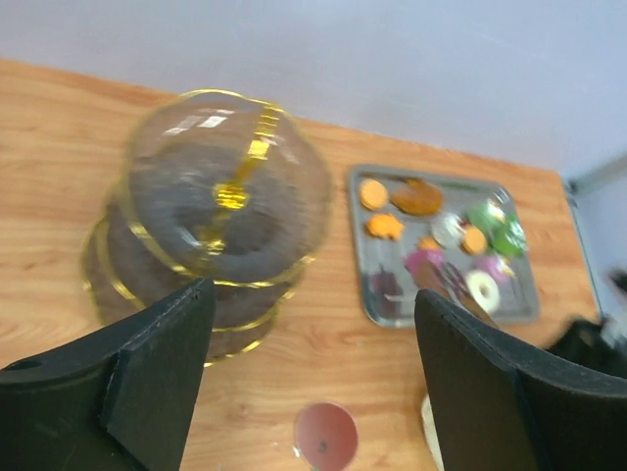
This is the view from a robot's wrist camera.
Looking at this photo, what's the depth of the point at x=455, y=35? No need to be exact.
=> 21 in
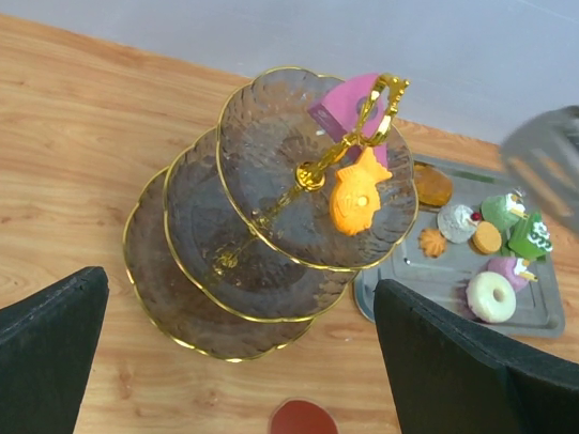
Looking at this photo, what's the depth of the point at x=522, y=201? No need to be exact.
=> 29 in
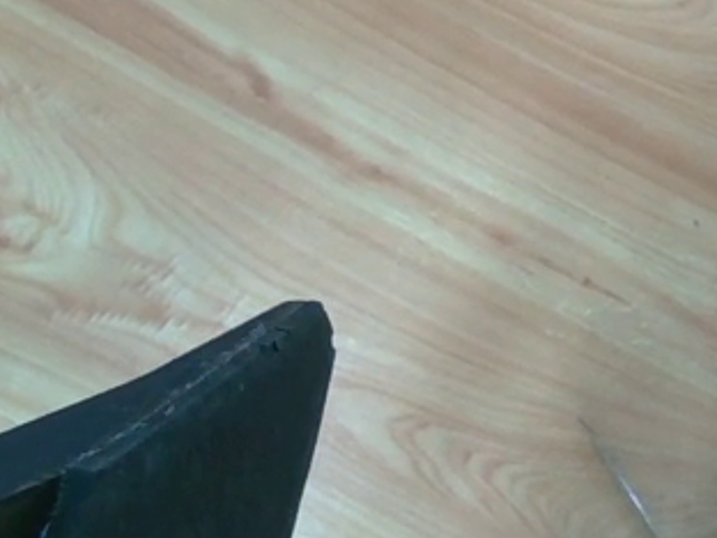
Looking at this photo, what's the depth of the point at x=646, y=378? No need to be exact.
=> 15 in
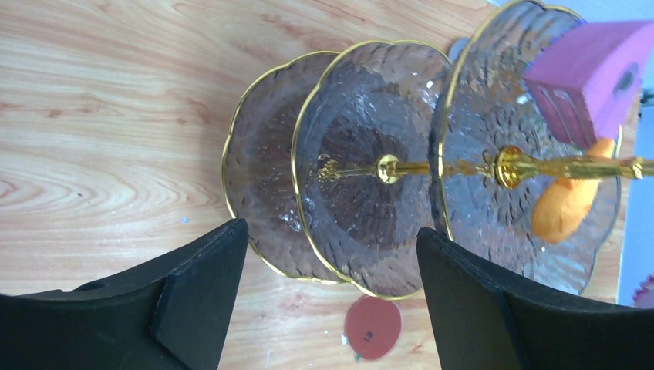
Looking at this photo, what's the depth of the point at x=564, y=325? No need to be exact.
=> 2 in
